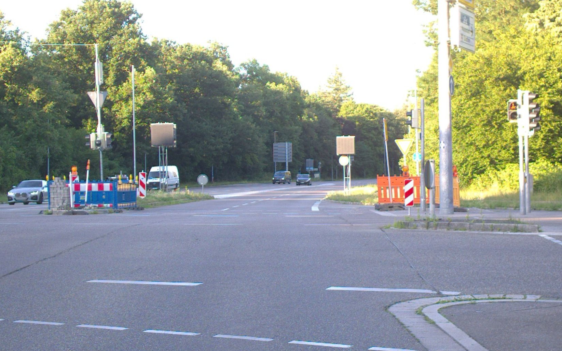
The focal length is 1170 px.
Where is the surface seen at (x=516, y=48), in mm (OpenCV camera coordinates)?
(12997, -6936, 64726)

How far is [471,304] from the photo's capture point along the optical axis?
12.1m

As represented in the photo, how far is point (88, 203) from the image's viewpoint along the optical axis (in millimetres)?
39801

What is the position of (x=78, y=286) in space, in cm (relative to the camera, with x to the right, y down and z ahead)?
(-242, 132, 1399)

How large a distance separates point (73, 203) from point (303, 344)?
2924cm

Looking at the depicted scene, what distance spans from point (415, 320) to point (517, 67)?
51166 mm

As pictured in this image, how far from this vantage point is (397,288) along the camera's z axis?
43.9 ft

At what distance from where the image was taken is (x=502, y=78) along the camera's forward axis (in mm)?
60114

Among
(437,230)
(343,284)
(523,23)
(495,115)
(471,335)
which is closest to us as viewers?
(471,335)

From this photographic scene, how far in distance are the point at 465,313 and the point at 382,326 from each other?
134cm

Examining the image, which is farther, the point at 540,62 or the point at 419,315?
the point at 540,62

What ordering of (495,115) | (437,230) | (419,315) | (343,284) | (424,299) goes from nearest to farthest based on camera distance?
1. (419,315)
2. (424,299)
3. (343,284)
4. (437,230)
5. (495,115)

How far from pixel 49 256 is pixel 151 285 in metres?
5.03

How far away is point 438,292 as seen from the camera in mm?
12897

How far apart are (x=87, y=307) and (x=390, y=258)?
6.08 metres

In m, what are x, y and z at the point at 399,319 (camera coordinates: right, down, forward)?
(1.11, 1.35, 11.00)

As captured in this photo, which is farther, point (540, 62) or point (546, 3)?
point (546, 3)

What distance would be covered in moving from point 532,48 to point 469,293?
52092 millimetres

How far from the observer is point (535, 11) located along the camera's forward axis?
2932 inches

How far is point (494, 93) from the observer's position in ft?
202

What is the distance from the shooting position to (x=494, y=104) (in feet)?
197

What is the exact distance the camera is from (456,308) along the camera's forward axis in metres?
11.8

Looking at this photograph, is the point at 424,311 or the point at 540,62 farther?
the point at 540,62
